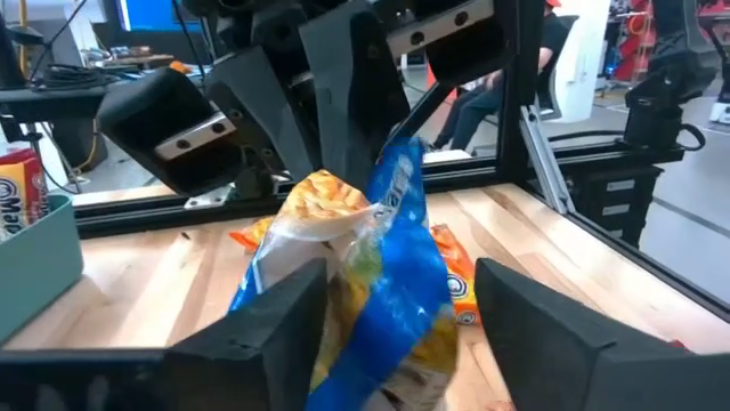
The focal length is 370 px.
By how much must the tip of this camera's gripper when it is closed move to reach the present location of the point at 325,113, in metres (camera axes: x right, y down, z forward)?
(-0.025, -0.052, 0.019)

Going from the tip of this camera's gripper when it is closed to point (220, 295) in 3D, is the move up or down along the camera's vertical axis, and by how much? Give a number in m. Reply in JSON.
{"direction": "down", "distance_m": 0.058}

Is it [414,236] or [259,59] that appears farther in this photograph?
[259,59]

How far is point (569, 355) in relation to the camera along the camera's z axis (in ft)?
0.210

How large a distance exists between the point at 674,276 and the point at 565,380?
1.094 ft

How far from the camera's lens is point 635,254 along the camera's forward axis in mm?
342

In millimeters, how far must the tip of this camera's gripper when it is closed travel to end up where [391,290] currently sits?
16

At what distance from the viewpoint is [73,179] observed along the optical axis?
349.1 cm

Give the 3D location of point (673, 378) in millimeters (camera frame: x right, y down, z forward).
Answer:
(38, 21, 45)

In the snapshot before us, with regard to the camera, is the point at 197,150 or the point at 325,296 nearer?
the point at 325,296

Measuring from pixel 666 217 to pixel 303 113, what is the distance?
2.468 meters

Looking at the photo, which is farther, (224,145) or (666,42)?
(666,42)

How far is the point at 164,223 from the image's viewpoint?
0.461 meters

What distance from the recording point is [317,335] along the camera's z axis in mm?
92

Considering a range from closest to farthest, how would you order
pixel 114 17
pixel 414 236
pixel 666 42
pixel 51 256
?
pixel 414 236, pixel 51 256, pixel 666 42, pixel 114 17

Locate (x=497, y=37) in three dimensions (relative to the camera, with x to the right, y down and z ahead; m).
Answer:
(0.060, -0.079, 0.169)

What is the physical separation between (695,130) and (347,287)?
67.0 centimetres

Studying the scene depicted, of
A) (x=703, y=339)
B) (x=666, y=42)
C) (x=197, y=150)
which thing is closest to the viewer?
(x=197, y=150)

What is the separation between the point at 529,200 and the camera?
468 mm

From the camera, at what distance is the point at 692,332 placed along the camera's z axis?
0.829 ft

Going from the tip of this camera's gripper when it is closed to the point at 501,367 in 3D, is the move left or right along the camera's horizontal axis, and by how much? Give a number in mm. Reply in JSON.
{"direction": "right", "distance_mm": 22}

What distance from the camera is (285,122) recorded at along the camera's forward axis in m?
0.135

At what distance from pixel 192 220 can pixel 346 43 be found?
401mm

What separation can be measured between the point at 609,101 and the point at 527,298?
4.665 meters

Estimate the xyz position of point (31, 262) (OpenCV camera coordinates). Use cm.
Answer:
(-27.9, 4.4, 30.3)

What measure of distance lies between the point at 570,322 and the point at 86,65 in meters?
1.088

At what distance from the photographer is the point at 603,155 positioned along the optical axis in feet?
1.773
